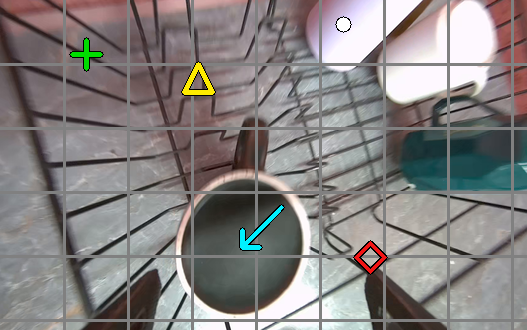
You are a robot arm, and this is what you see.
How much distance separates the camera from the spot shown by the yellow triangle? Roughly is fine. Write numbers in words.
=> twenty-four centimetres
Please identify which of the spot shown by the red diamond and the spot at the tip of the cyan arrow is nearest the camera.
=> the spot at the tip of the cyan arrow
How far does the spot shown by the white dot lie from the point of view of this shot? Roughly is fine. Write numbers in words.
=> twenty-one centimetres
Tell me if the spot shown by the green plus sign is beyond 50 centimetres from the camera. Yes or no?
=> no
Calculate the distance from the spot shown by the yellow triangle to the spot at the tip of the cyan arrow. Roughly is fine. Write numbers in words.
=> nineteen centimetres
